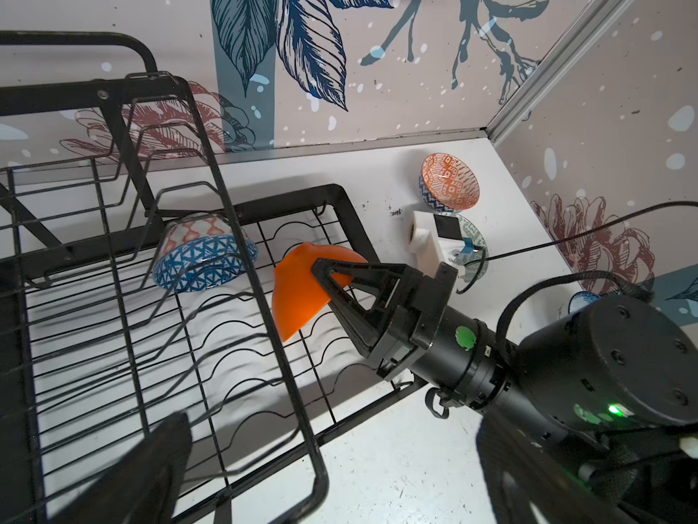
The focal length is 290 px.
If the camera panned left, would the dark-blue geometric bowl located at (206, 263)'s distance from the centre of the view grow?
No
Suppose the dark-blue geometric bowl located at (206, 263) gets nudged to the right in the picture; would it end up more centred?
Yes
